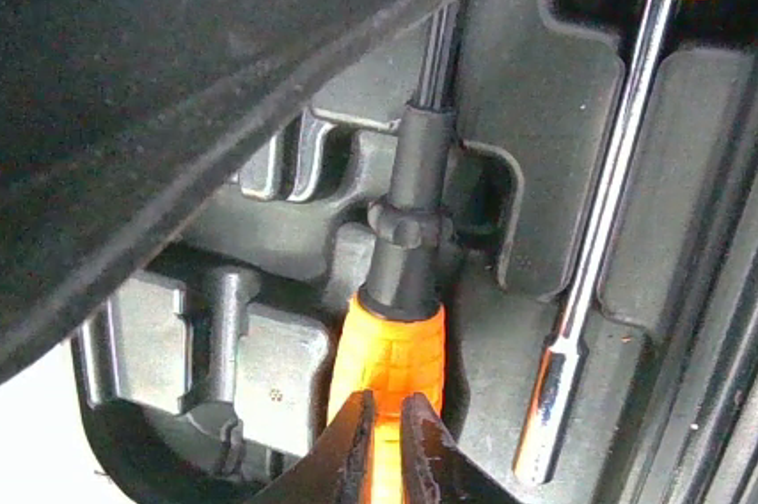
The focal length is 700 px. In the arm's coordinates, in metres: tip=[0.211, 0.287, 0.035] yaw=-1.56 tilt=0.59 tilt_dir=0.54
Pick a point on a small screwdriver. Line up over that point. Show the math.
Small screwdriver: pixel (387, 357)
Going straight down, the gripper lands at: (401, 389)
Gap right in the picture: about 0.000 m
Gap up in the picture: about 0.012 m
Picture right, in the arm's axes = (cos(yaw), sin(yaw)) = (cos(-1.56), sin(-1.56)) = (0.011, -1.000)
Picture up, in the arm's axes = (-sin(yaw), cos(yaw)) = (1.000, 0.011)
Move = gap right * picture right + gap up * picture up = 0.000 * (0.011, -1.000) + 0.012 * (1.000, 0.011) = (0.012, 0.000) m
Goal = tip + move = (0.211, 0.287) + (0.012, 0.000) = (0.223, 0.287) m
Distance to move = sqrt(0.012^2 + 0.000^2) = 0.012 m
Lined up to begin with (within 0.02 m)? 0.012 < 0.02, so yes
